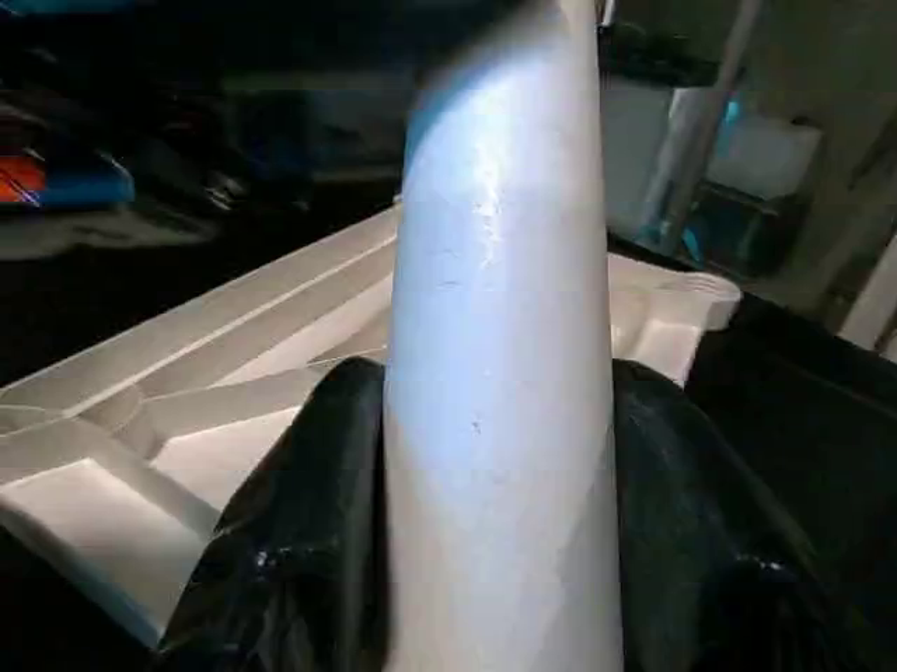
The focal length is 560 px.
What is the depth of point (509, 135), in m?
0.093
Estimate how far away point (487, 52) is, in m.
0.098
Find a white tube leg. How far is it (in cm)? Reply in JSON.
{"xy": [502, 497], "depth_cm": 7.7}
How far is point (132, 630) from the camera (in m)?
0.232
